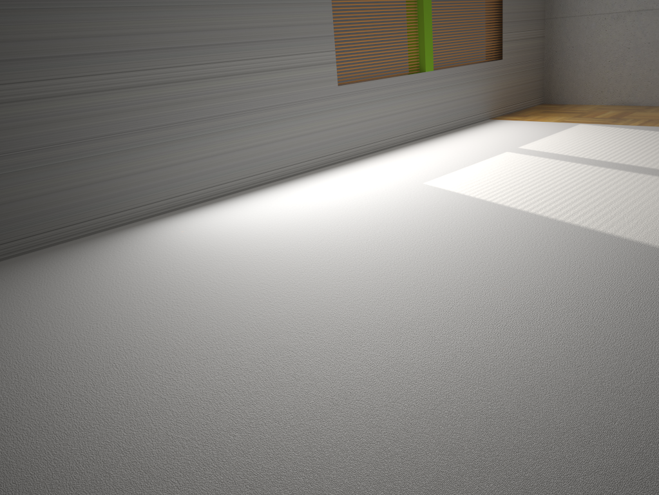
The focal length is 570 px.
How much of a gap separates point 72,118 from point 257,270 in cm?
156

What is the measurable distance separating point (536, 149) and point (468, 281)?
9.30ft

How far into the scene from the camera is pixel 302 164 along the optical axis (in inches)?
185

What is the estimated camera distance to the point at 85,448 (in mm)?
1662

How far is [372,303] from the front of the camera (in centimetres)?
236

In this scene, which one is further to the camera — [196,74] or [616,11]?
[616,11]

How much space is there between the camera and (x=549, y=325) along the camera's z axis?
208 centimetres

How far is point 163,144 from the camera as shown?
3.79 meters

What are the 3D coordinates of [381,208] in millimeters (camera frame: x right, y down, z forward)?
(327, -248, 3608)

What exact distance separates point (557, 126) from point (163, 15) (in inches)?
163

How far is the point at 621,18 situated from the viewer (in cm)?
652

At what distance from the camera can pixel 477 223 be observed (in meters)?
3.18

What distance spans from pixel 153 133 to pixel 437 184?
78.4 inches

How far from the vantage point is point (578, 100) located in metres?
7.17

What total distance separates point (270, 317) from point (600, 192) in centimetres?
237

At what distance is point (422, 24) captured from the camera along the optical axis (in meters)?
5.47

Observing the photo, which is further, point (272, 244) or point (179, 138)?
point (179, 138)

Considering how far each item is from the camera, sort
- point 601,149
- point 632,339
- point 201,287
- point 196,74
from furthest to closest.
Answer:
point 601,149
point 196,74
point 201,287
point 632,339

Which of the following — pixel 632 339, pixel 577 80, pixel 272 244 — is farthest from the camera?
pixel 577 80

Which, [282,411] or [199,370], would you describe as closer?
[282,411]

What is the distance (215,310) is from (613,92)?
6.33m

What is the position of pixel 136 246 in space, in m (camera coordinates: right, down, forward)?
(-1.11, -0.01, 3.29)

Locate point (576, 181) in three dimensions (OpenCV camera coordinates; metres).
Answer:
(1.67, -0.45, 3.83)
